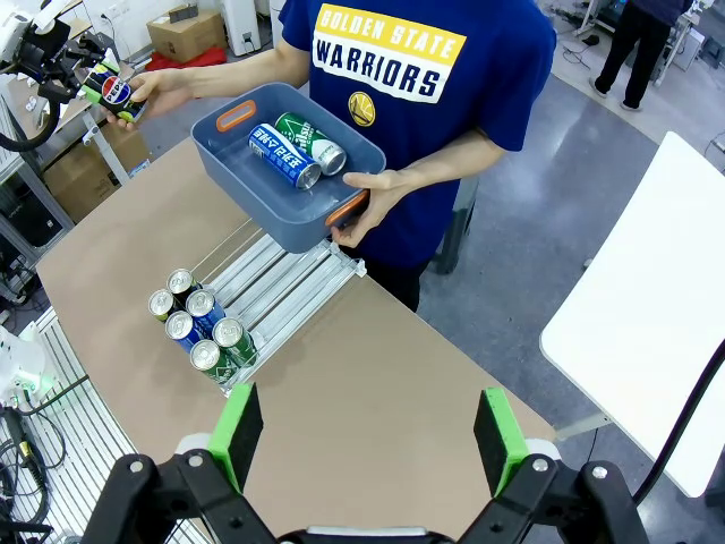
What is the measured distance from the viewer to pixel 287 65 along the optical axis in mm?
705

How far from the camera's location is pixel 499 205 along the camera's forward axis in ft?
6.722

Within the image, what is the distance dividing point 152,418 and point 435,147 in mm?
734

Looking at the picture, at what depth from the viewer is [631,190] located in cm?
212.9

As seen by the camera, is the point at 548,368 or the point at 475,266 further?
the point at 475,266

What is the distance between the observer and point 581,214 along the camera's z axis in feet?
6.657

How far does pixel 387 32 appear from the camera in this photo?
0.537 metres

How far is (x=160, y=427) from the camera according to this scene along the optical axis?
701mm

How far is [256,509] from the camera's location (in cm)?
64.0

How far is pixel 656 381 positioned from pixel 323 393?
744mm

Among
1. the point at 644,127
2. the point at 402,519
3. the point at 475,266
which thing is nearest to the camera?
the point at 402,519

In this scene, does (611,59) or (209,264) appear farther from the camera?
(611,59)

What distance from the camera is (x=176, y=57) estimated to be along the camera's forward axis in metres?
2.608

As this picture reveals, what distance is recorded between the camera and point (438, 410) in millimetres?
723

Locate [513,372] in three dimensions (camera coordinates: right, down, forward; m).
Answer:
(0.662, 0.377, 1.655)

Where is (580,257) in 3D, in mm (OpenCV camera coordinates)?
(1139, -141, 1902)

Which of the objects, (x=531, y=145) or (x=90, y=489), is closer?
(x=90, y=489)

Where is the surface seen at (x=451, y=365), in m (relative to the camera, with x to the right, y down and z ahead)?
(0.175, 0.155, 0.764)

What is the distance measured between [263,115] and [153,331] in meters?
0.499

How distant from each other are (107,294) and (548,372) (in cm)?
168.3

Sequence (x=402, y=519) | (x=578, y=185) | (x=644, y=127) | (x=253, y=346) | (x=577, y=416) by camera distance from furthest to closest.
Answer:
(x=644, y=127), (x=578, y=185), (x=577, y=416), (x=253, y=346), (x=402, y=519)

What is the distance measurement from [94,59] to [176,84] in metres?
0.156

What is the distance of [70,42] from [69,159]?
1741 mm
